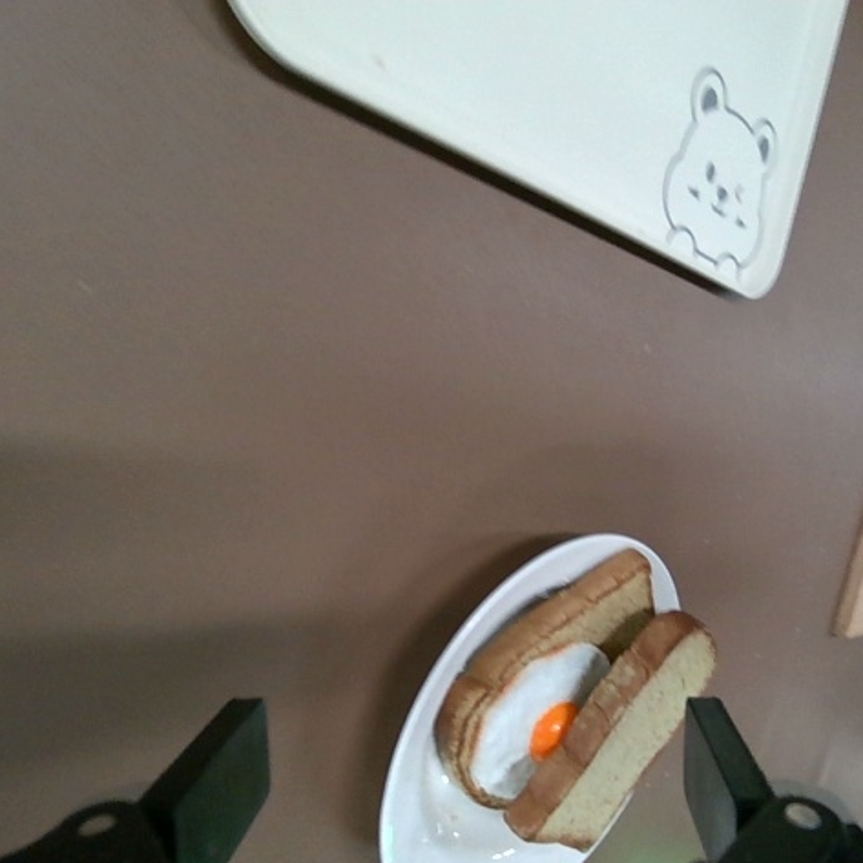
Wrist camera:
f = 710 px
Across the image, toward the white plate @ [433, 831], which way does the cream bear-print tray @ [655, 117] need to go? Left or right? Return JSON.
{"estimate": "left"}

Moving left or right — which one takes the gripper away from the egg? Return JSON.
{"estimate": "left"}

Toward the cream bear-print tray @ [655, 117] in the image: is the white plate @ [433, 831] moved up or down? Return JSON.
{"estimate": "up"}

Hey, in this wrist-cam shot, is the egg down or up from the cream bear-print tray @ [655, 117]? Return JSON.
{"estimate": "down"}

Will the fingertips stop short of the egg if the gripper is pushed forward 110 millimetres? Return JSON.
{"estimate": true}

